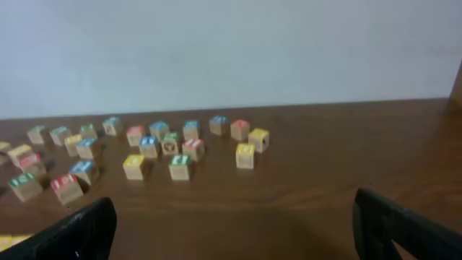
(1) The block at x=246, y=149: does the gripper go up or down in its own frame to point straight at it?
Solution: down
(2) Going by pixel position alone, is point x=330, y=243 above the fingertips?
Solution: no
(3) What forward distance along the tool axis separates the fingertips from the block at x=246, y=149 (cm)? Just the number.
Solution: 27.9
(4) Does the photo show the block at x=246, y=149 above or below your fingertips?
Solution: above
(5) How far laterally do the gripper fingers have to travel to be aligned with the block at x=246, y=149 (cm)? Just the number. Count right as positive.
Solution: 2.8
